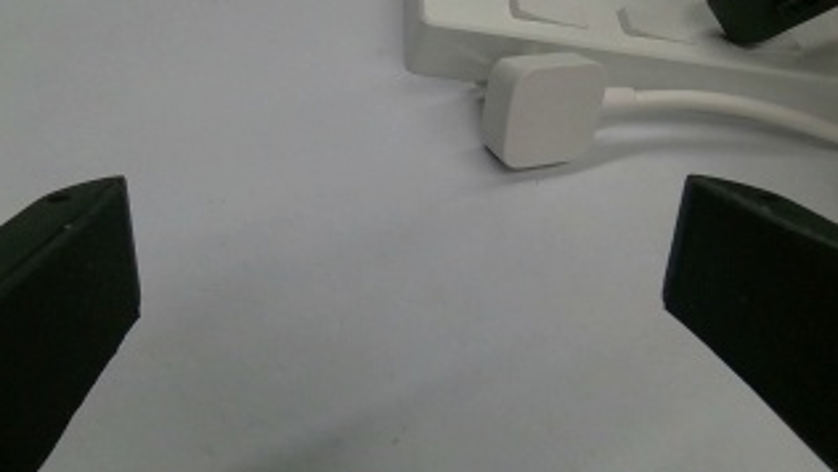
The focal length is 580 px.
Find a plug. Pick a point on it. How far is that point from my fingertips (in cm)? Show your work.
Where the fingertips would meet: at (415, 226), depth ~ 11.2 cm
Plug: at (544, 94), depth ~ 18.2 cm
Forward = object depth - fingertip depth = 18.2 - 11.2 = 7.0 cm
Right of the fingertips ~ 4.8 cm
Down from the fingertips ~ -3.8 cm
Straight-line distance = sqrt(forward**2 + right**2 + down**2) = sqrt(7.0**2 + 4.8**2 + (-3.8)**2) = 9.3 cm
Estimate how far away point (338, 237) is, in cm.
17.2
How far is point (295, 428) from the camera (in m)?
0.139
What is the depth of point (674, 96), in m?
0.203
